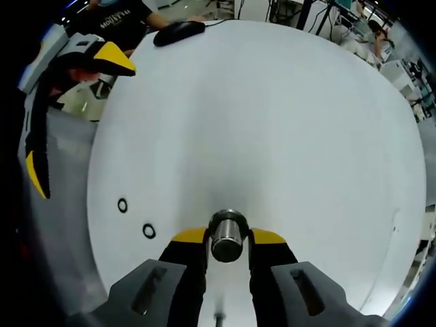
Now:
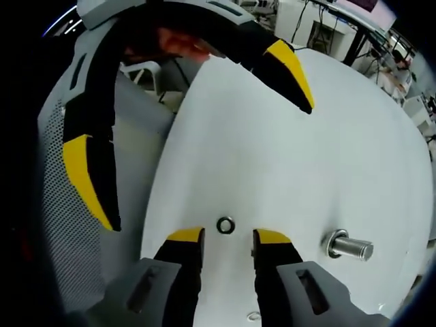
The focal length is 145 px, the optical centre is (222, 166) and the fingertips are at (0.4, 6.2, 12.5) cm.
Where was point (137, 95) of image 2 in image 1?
[66, 118]
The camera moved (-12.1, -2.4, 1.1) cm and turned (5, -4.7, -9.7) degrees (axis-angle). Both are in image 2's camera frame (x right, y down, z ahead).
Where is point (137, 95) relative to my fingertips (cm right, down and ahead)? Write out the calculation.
Match in image 1: (66, 118)
Lens distortion: too large to triangulate
Estimated depth ≈ 13.3 cm
Right of the camera ≈ -9.9 cm
Down from the camera ≈ -8.3 cm
Offset = (right, down, depth) − fingertips = (-9.9, -8.3, 13.3) − (0.4, 6.2, 12.5) = (-10.3, -14.5, 0.8) cm
Between the fingers? no
